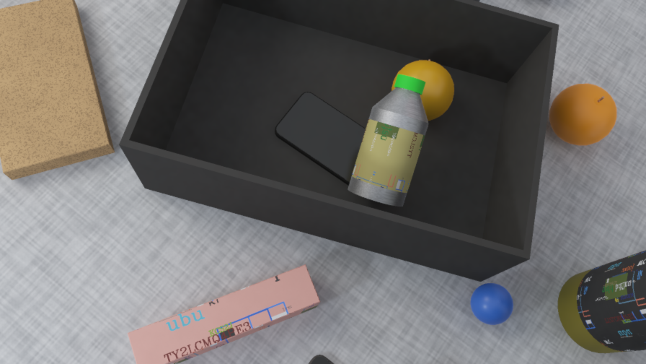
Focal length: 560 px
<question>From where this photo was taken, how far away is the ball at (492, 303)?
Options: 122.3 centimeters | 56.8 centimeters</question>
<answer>56.8 centimeters</answer>
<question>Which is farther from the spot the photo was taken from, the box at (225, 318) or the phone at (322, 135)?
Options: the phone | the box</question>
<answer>the phone</answer>
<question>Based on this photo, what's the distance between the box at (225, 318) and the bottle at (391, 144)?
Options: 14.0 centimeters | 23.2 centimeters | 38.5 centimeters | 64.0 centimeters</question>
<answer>23.2 centimeters</answer>
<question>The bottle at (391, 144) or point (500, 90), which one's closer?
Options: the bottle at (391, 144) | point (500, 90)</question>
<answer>the bottle at (391, 144)</answer>
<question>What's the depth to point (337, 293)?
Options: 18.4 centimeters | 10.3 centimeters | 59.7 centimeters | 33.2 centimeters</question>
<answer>59.7 centimeters</answer>
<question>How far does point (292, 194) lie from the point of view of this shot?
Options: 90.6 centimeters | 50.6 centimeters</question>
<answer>50.6 centimeters</answer>
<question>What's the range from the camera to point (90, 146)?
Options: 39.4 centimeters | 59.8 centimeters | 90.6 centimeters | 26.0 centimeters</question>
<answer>59.8 centimeters</answer>
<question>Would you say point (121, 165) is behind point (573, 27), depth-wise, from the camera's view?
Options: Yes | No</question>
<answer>No</answer>
